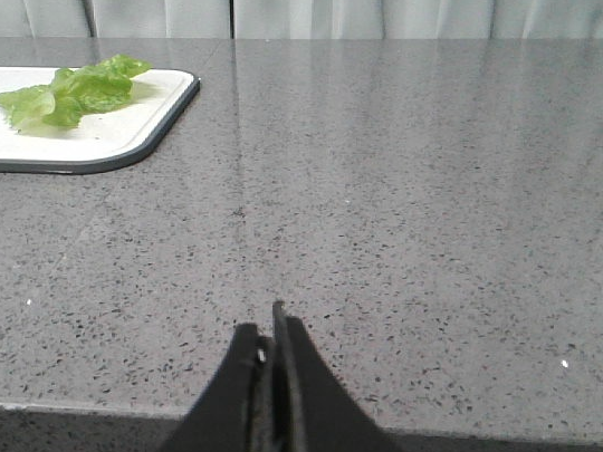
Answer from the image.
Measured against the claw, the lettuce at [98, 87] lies left.
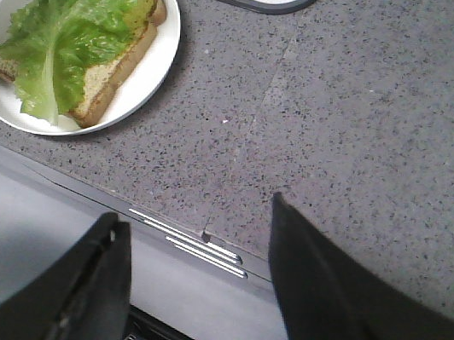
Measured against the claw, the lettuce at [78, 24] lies left.
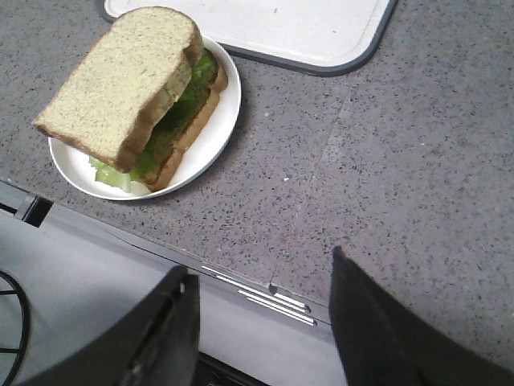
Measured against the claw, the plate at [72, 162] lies left.
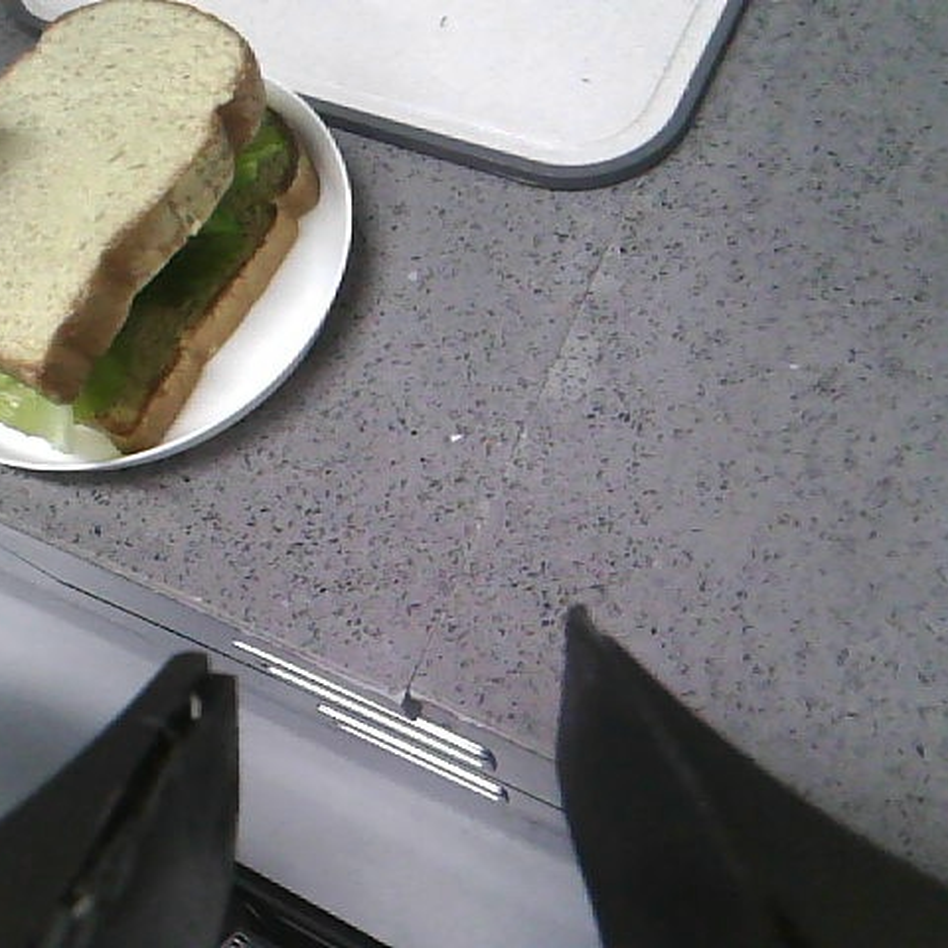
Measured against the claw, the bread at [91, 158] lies left.
